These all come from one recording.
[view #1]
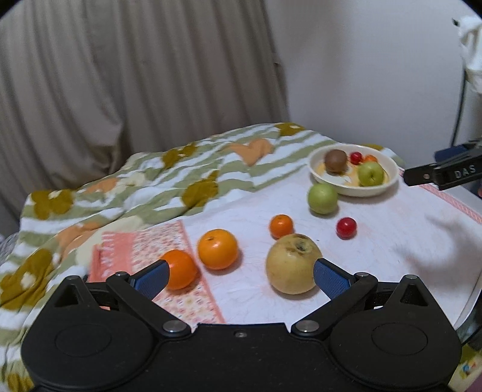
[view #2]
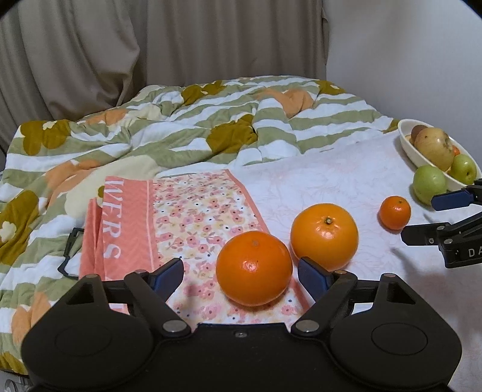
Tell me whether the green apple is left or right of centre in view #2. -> right
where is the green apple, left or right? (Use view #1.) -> right
